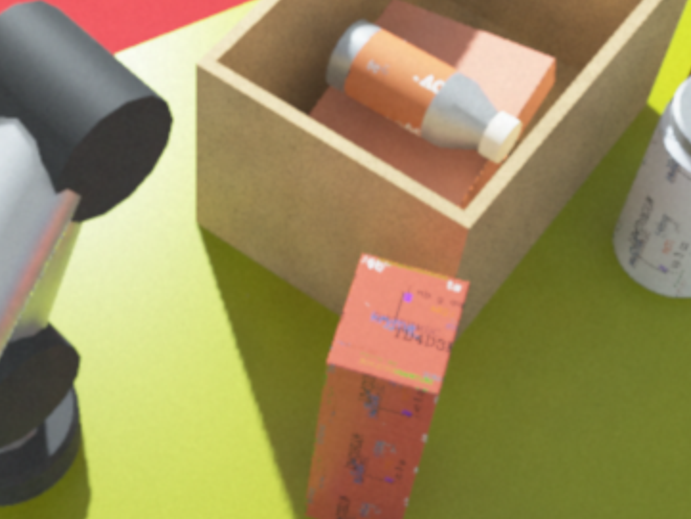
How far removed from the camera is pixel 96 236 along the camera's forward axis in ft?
3.440

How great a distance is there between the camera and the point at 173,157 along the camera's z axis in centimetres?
109.3

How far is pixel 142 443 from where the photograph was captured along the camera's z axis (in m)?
0.963

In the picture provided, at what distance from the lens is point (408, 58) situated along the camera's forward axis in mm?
980

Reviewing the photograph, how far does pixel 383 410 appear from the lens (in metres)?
0.809

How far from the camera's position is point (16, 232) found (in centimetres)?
71.6

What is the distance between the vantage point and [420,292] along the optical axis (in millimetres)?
814
